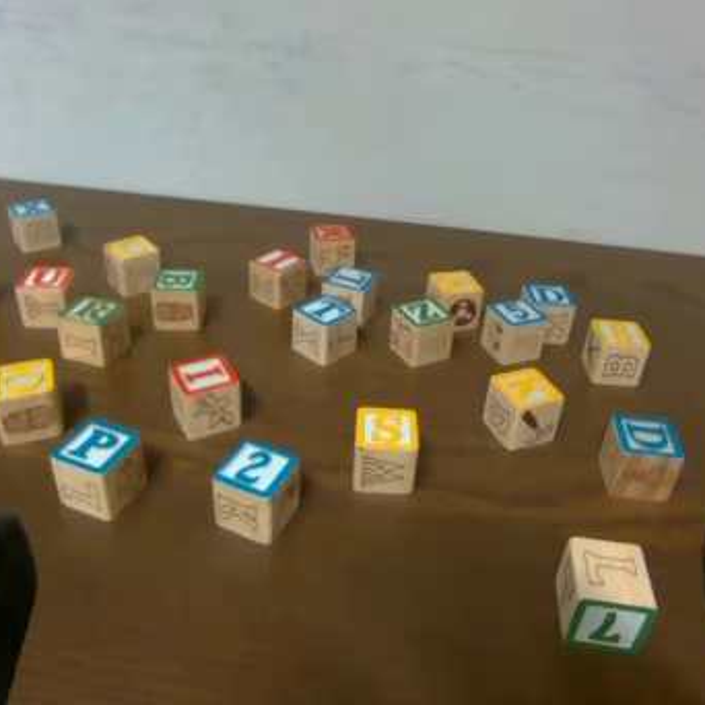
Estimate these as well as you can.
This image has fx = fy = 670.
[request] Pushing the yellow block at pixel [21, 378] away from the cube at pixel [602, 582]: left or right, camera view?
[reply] left
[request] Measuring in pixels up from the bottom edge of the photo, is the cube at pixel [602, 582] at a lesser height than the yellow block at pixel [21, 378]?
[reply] yes
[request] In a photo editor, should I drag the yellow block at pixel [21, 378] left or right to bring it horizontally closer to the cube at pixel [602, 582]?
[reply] right
